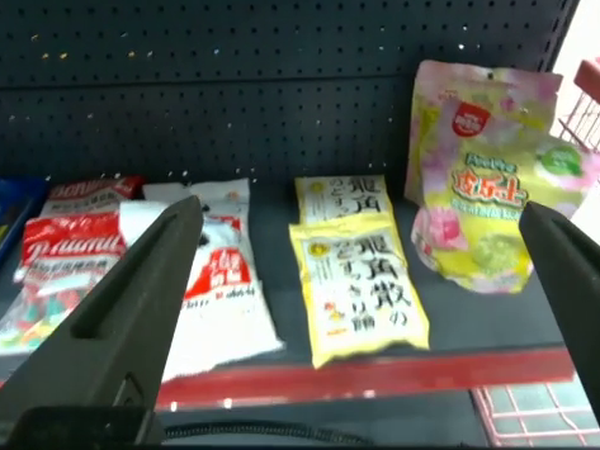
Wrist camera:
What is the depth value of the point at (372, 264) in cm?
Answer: 46.0
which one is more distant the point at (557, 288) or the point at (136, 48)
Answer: point at (136, 48)
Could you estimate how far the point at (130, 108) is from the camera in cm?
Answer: 51.8
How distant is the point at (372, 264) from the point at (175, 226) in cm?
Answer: 36.5
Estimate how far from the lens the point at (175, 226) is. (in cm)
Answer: 11.7
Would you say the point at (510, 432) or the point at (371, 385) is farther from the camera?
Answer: point at (510, 432)
